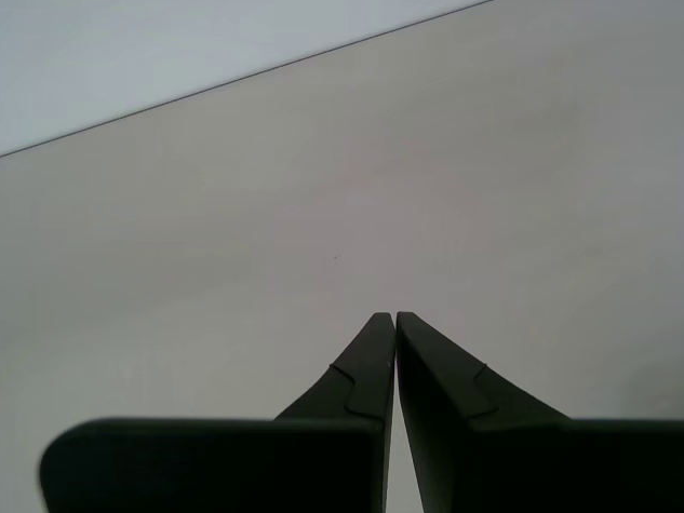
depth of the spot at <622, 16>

33.7 cm

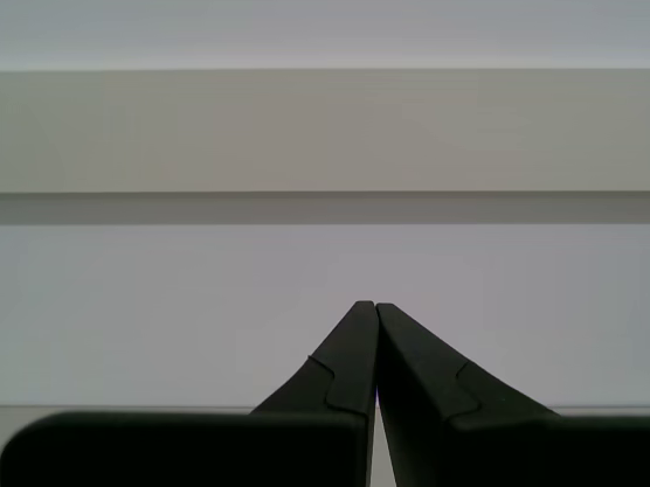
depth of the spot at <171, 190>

47.2 cm

